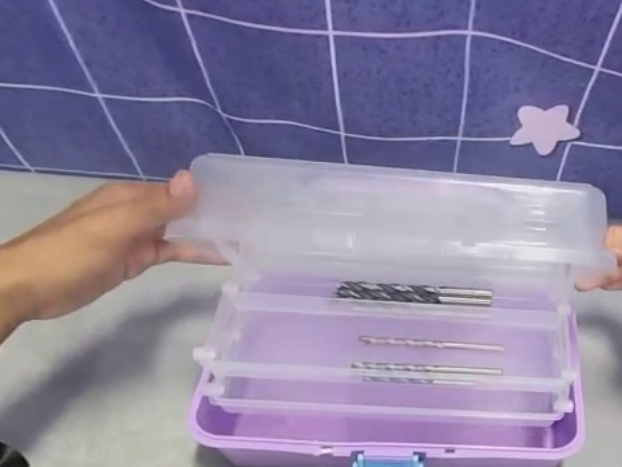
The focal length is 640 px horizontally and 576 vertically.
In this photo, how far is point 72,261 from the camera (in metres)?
0.409

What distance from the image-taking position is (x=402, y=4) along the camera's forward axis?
0.491m

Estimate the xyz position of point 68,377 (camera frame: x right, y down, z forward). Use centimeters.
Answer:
(-18.3, 13.0, 57.4)

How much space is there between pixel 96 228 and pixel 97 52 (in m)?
0.267

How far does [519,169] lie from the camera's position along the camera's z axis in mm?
607

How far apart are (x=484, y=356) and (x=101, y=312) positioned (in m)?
0.352

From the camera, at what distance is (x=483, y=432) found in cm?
45.4

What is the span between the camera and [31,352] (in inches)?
23.80

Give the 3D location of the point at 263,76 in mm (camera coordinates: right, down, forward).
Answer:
(-31, -136, 566)

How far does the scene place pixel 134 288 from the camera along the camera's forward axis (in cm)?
63.0

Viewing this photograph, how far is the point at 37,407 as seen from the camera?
1.823 feet

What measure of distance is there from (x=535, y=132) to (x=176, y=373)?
0.385 metres

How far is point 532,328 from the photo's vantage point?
0.418 metres

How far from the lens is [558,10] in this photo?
0.442m

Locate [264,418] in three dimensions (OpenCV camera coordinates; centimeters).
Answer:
(-3.5, 15.7, 50.4)

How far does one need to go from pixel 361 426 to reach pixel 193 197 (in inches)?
8.65
